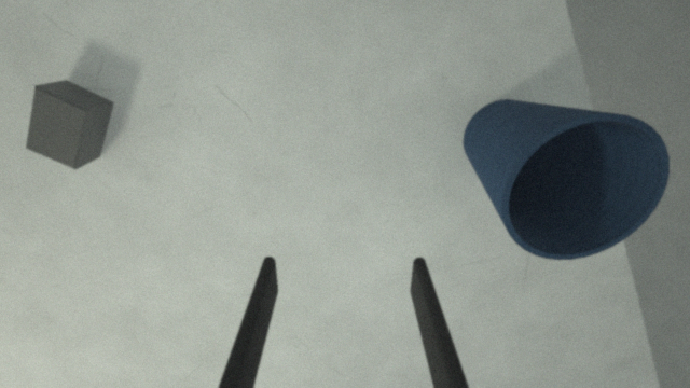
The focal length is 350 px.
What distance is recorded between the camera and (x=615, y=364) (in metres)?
0.325

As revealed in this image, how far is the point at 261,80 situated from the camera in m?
0.216

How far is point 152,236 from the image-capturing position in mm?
265

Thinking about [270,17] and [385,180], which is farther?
[385,180]

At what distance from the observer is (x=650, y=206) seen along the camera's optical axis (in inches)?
6.04

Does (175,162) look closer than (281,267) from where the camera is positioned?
Yes

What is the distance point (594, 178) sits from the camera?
182 millimetres

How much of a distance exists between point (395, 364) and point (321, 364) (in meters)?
0.068

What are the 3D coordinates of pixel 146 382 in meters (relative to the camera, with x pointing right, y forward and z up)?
(-0.191, 0.334, -0.181)

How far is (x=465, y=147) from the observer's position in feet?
0.746

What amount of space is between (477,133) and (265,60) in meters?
0.134

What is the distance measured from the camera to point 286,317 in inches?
11.79

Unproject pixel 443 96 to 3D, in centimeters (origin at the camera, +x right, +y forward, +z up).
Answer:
(6.2, 22.0, 6.2)

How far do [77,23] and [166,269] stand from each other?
17.7cm

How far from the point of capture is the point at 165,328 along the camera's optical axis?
30.5cm

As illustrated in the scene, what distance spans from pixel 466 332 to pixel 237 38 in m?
0.292

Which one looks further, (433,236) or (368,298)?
(368,298)
